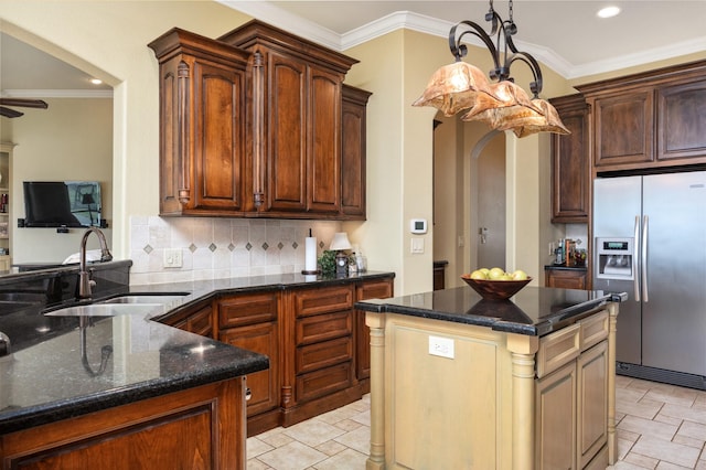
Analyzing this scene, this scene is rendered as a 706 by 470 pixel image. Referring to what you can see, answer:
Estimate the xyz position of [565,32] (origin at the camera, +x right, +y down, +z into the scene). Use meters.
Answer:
(1.92, -1.83, 4.24)

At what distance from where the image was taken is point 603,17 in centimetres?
393

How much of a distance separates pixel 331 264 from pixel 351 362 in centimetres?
79

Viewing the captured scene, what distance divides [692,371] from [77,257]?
4.70 metres

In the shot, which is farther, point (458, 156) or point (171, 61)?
point (458, 156)

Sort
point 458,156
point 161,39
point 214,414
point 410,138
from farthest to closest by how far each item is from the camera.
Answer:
point 458,156, point 410,138, point 161,39, point 214,414

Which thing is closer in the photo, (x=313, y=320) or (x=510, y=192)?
(x=313, y=320)

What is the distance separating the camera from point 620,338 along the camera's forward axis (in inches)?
165

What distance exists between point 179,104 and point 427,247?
7.32 ft

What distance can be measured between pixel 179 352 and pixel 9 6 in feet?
7.89

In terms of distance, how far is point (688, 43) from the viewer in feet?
14.6

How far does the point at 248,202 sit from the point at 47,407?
239 centimetres

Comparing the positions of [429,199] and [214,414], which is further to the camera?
[429,199]

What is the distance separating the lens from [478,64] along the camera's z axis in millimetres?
4305

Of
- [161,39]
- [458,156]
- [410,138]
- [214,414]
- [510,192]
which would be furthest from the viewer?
[458,156]

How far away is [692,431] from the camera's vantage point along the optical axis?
3.02 metres

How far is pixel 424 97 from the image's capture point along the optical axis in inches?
79.9

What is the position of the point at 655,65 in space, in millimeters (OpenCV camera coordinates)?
(3020, -1689, 4684)

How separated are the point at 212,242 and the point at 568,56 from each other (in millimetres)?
3999

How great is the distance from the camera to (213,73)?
9.83 feet

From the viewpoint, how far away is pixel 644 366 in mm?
4047

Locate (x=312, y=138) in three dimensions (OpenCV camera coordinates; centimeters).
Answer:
(-30, -71, 347)

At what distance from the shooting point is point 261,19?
3686 mm
